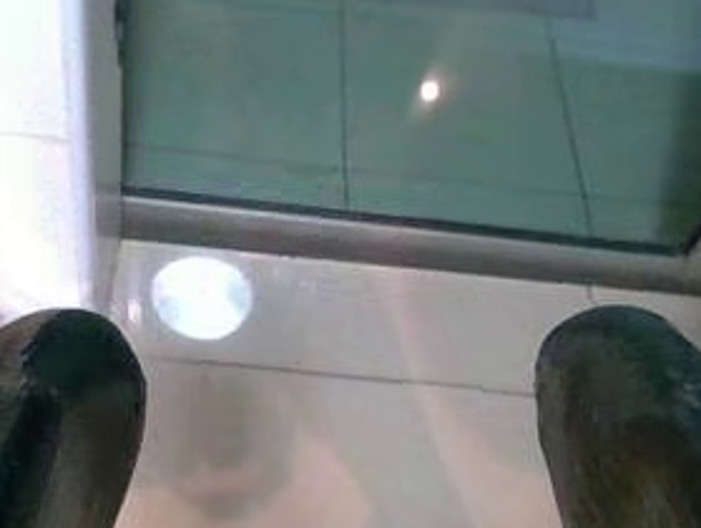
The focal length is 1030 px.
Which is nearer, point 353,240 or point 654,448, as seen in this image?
point 654,448

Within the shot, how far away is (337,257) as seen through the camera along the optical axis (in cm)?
102.0

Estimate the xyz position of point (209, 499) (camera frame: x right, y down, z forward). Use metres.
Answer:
(-0.116, 0.192, 0.830)

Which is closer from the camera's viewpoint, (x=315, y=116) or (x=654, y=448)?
(x=654, y=448)

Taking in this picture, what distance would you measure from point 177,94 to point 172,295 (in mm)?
207

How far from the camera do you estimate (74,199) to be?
2.343 ft

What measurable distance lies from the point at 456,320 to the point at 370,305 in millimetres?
79

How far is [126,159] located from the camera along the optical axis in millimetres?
1029

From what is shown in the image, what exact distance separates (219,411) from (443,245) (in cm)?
29.3

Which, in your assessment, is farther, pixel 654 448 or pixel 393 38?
pixel 393 38

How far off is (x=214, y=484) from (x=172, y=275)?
19.8 centimetres

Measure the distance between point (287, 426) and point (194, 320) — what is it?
4.96 inches

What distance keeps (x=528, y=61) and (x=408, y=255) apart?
217 mm

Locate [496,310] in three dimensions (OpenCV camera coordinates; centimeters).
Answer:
(13.2, 4.3, 96.4)

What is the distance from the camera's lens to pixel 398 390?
0.90 m

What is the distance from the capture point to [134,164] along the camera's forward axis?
106.3 cm

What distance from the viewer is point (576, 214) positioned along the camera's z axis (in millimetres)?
1110

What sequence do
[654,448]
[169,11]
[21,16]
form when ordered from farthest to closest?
[169,11]
[21,16]
[654,448]

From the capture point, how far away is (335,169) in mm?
1071

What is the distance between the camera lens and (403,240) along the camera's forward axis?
1019 millimetres

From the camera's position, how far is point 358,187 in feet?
3.48

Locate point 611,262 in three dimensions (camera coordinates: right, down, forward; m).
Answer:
(0.261, -0.001, 1.063)

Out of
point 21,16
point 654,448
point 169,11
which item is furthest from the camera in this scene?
point 169,11
